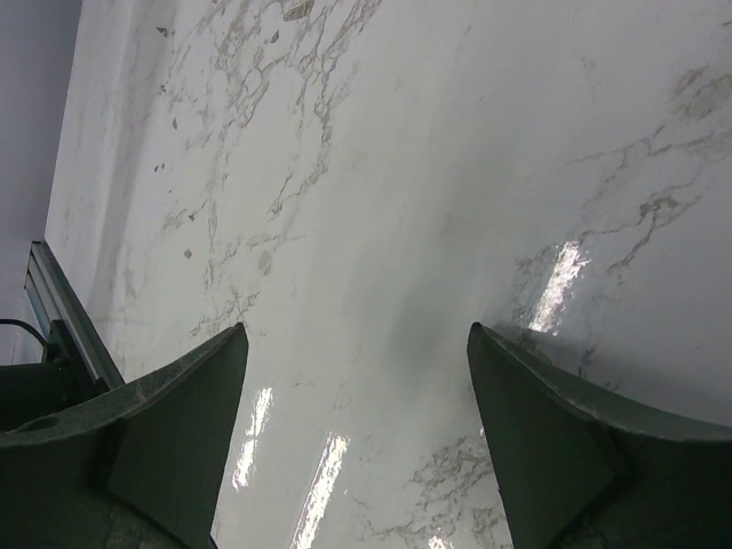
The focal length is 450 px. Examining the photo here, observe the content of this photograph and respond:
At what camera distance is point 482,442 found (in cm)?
15.0

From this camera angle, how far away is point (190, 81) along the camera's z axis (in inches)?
12.61

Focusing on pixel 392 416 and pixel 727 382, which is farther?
pixel 392 416

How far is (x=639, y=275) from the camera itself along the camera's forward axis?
0.121 m

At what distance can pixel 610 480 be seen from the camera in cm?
6.6

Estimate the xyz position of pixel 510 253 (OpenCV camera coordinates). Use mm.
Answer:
(48, -7, 147)

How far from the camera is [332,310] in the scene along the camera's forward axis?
8.05 inches

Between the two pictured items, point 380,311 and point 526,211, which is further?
point 380,311

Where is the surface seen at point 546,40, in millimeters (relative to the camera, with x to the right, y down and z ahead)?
(59, -76, 143)

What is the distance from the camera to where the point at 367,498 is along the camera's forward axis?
0.184 m

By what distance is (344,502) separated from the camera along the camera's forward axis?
0.192m

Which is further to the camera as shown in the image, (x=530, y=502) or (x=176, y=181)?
(x=176, y=181)

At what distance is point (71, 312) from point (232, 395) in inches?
18.30

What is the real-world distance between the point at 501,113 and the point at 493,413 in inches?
3.88

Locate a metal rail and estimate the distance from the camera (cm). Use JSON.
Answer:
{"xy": [69, 321], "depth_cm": 49.1}

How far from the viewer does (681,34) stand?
11.8cm

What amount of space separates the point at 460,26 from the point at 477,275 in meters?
0.093
